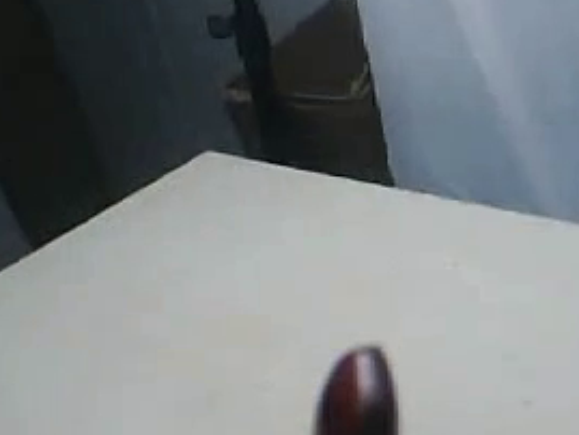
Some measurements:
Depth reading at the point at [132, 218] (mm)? 760
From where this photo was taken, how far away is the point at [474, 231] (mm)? 624
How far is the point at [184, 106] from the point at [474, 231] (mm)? 1015
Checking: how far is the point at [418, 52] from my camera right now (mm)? 786
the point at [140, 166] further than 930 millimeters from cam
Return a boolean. true
